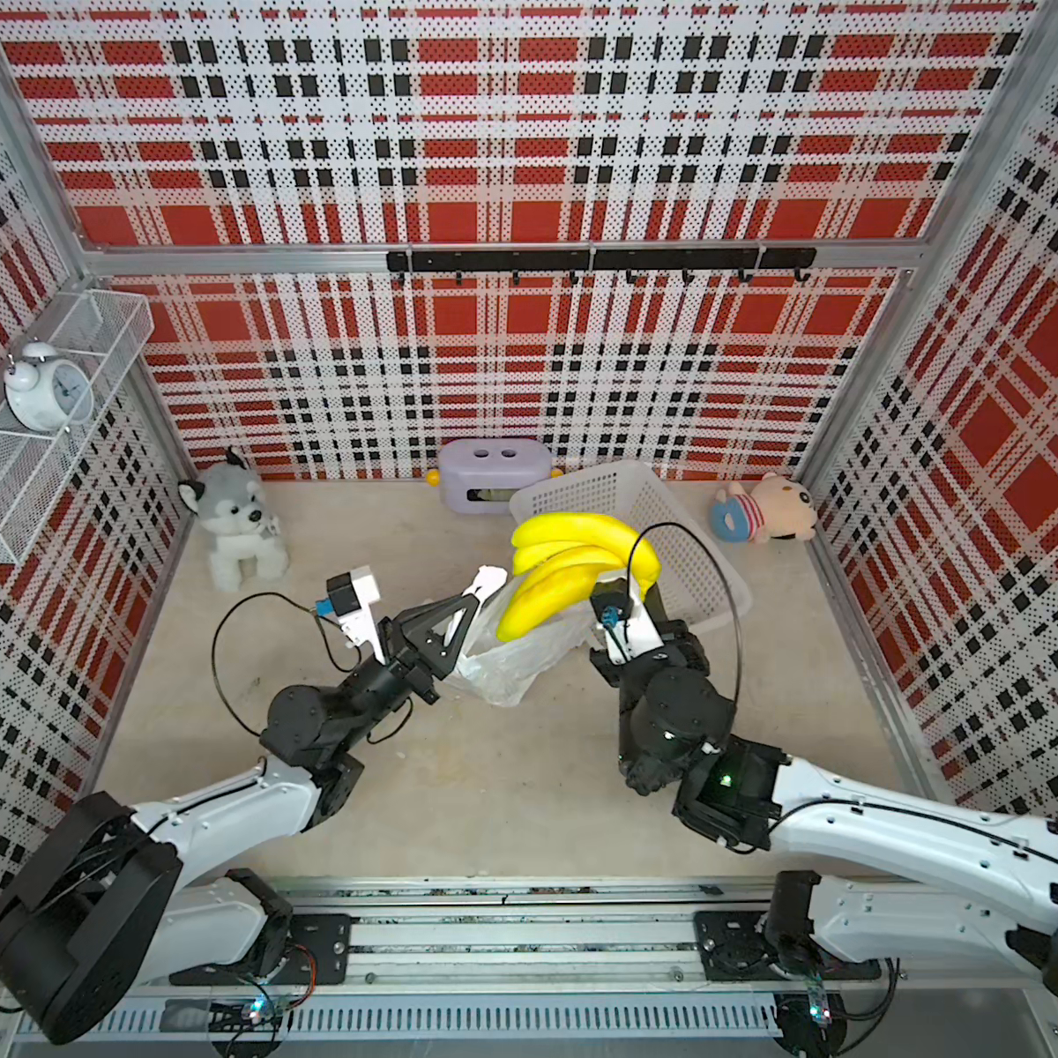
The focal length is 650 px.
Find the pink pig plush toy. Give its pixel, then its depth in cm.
(778, 508), 110.5 cm
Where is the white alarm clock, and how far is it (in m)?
(48, 392), 0.707 m
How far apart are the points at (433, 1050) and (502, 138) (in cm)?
106.1
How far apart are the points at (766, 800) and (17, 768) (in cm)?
84.8
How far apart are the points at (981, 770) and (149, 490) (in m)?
1.335
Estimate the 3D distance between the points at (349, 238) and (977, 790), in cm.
114.2
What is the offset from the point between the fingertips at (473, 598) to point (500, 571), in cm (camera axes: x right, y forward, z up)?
2.7, -0.9, 2.7
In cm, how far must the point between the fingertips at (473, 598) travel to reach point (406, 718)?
15.1
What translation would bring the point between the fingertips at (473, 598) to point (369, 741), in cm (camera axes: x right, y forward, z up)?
-11.1, 4.1, -15.8
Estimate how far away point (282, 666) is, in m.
0.987
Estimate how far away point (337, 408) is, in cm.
115.7
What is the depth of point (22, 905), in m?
0.429
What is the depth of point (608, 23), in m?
0.721
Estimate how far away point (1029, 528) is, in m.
0.778
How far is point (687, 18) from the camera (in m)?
0.722
